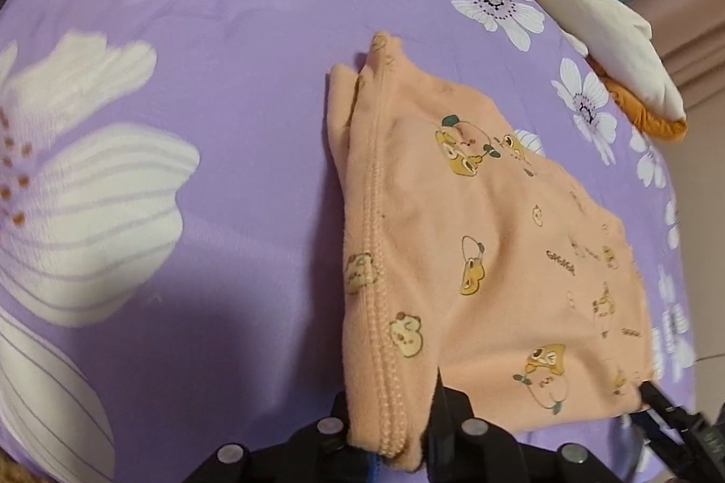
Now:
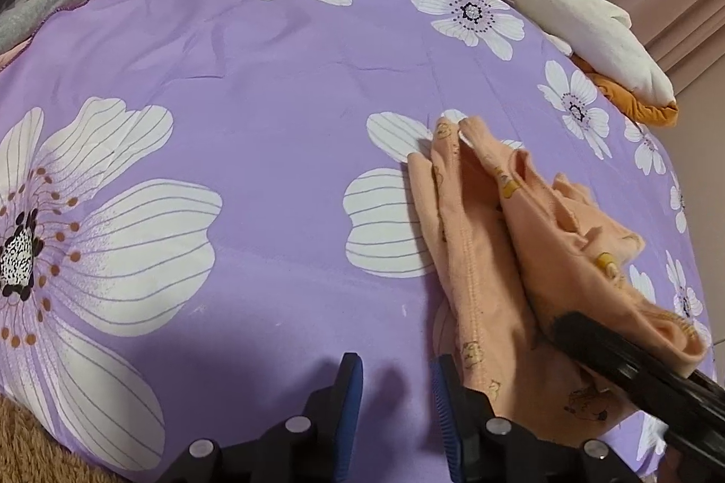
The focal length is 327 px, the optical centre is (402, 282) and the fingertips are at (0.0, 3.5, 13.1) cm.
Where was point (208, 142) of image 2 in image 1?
[193, 87]
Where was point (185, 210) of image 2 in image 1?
[153, 165]
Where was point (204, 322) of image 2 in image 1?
[160, 314]
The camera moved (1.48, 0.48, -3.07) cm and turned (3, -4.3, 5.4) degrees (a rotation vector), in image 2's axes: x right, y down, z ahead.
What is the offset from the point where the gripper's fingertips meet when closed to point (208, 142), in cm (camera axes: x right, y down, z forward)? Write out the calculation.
Match in image 1: (193, 87)
Lens distortion: too large to triangulate
Estimated depth ≈ 15.1 cm
Right of the camera ≈ -11.2 cm
Down from the camera ≈ -8.1 cm
From the fingertips = (right, down, depth) − fingertips = (-11.2, -8.1, 15.1) − (0.0, 3.5, 13.1) = (-11.2, -11.6, 2.0) cm
Between the fingers? no
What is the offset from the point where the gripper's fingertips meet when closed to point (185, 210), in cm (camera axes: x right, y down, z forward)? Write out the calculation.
Match in image 1: (153, 165)
Lens distortion: too large to triangulate
Estimated depth ≈ 13.1 cm
Right of the camera ≈ -10.6 cm
Down from the camera ≈ -3.5 cm
From the fingertips = (right, down, depth) − fingertips = (-10.6, -3.5, 13.1) − (0.0, 3.5, 13.1) = (-10.6, -7.0, 0.0) cm
Between the fingers? no
